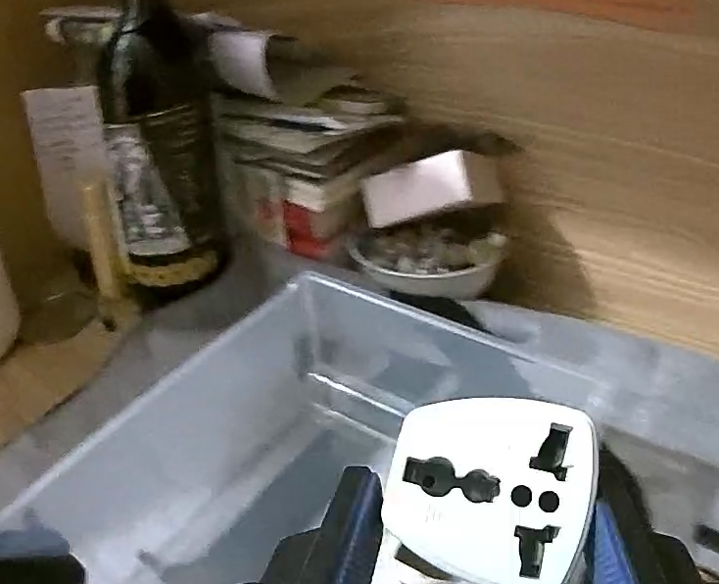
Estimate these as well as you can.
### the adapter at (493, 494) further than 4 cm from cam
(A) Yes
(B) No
A

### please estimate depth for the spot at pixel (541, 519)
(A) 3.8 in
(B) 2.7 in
A

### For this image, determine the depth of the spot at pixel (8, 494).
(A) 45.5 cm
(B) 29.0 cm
B

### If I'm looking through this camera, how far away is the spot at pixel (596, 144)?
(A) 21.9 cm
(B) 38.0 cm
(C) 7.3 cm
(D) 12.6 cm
B

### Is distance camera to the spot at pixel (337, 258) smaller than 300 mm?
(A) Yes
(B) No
B

